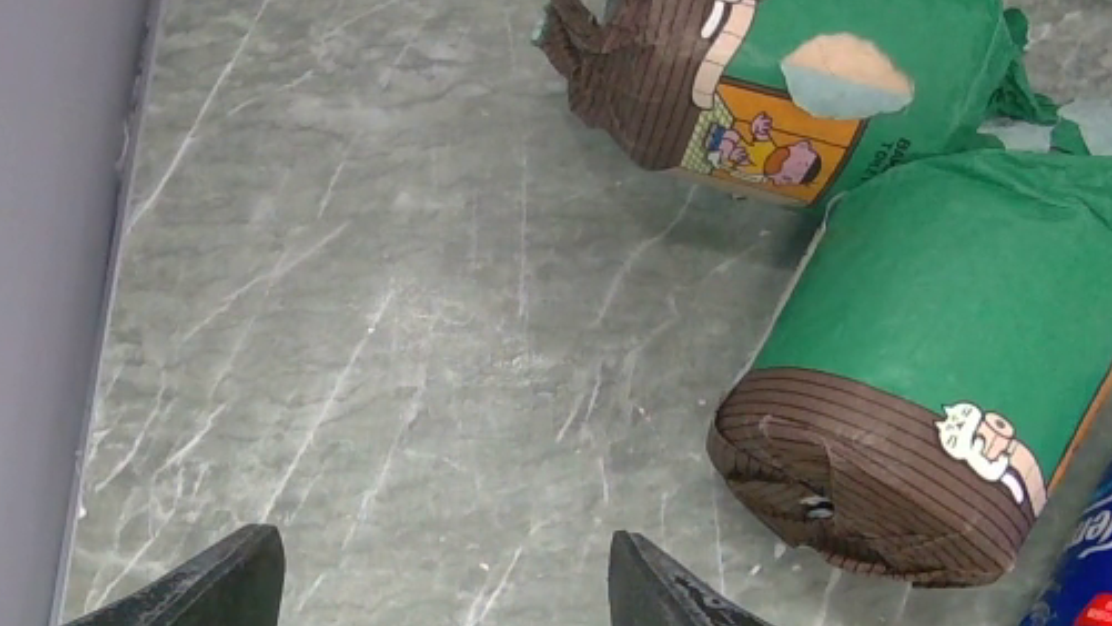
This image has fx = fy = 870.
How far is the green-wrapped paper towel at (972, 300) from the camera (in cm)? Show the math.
Physical span ≈ 15.7 cm
Opposite edges: (822, 552), (1059, 156)
Span in the image = sqrt((1059 - 822)^2 + (552 - 156)^2) = 462 px
Depth = focal length * physical span / span in the image = 870 * 15.7 / 462 = 29.6 cm
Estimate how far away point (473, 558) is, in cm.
37.4
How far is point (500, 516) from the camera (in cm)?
37.6
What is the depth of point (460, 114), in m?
0.41
